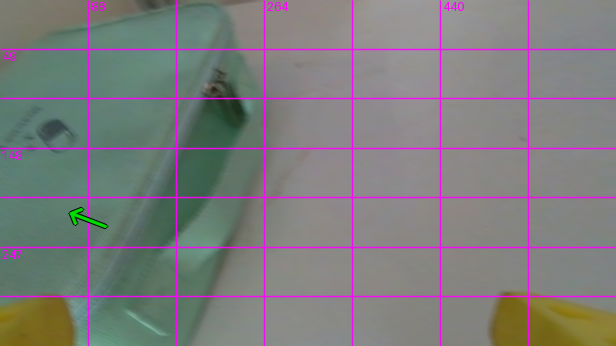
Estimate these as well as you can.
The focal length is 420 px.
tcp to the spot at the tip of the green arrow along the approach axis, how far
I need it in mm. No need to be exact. In the pointing direction, the distance still to close between the jaws and the spot at the tip of the green arrow is 108 mm.
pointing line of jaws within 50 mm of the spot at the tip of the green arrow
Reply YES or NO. NO
